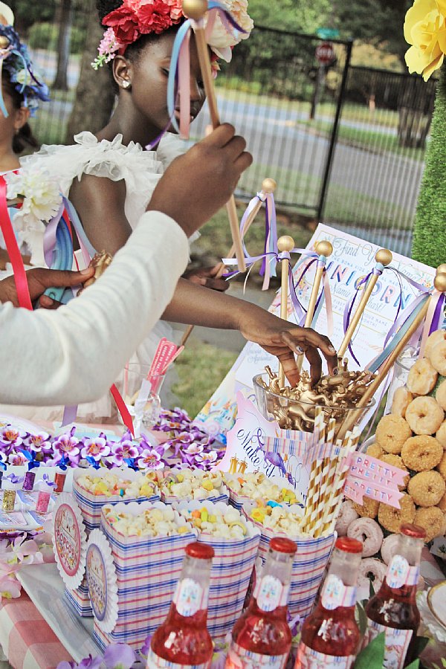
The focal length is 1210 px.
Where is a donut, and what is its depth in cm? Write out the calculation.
Position in the image: (366, 535)
Endpoints: (356, 519), (377, 551)
Span in pixels = √((377 - 356)² + (551 - 519)²) = 38 px
True span ≈ 4.8 cm
Depth = focal length × true span / span in pixels = 1210 × 4.8 / 38 = 152.8 cm
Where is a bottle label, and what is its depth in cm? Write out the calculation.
Position in the image: (189, 598)
Endpoints: (188, 578), (191, 615)
Span in pixels = √((191 - 188)² + (615 - 578)²) = 37 px
True span ≈ 3.3 cm
Depth = focal length × true span / span in pixels = 1210 × 3.3 / 37 = 107.9 cm
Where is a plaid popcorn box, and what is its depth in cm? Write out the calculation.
Position in the image: (143, 576)
Endpoints: (129, 644), (157, 502)
Span in pixels = √((157 - 129)² + (644 - 502)²) = 145 px
True span ≈ 15.1 cm
Depth = focal length × true span / span in pixels = 1210 × 15.1 / 145 = 126.0 cm
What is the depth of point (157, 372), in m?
1.92
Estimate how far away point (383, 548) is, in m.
1.49
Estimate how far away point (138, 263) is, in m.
1.13
